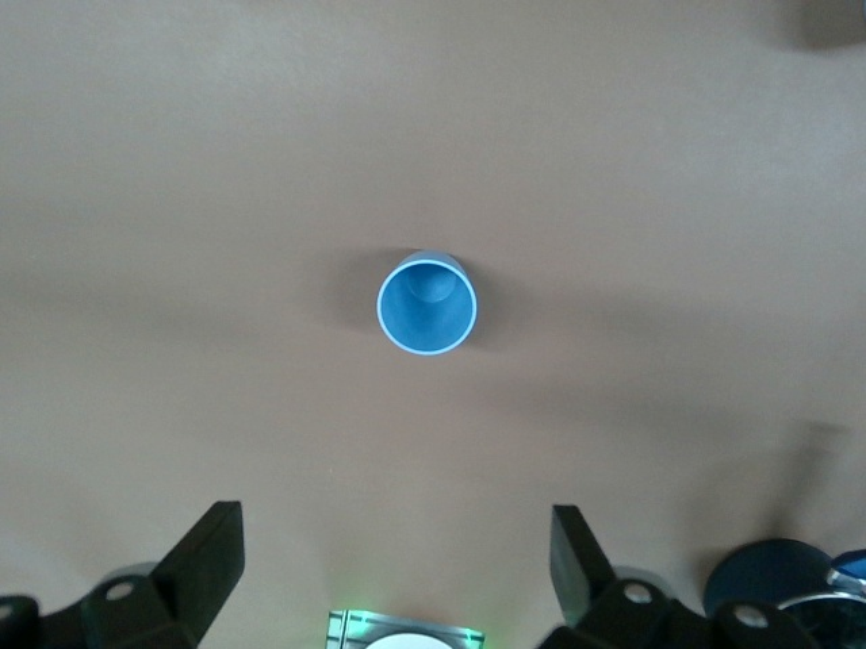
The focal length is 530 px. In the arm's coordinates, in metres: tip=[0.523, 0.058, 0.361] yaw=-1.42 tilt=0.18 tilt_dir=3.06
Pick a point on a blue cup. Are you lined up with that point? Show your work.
Blue cup: pixel (425, 304)
Spot straight below the gripper: (436, 281)
Gap right in the picture ≈ -0.011 m
Gap up in the picture ≈ -0.022 m
Picture right, in the arm's axes = (cos(yaw), sin(yaw)) = (cos(-1.42), sin(-1.42)) = (0.150, -0.989)
Picture up, in the arm's axes = (-sin(yaw), cos(yaw)) = (0.989, 0.150)
Move = gap right * picture right + gap up * picture up = -0.011 * (0.150, -0.989) + (-0.022) * (0.989, 0.150) = (-0.023, 0.008) m
Goal = tip + move = (0.523, 0.058) + (-0.023, 0.008) = (0.500, 0.066) m
Length of the move = sqrt((-0.023)^2 + 0.008^2) = 0.024 m
Lined up (within 0.02 m)? 0.024 >= 0.02, so no
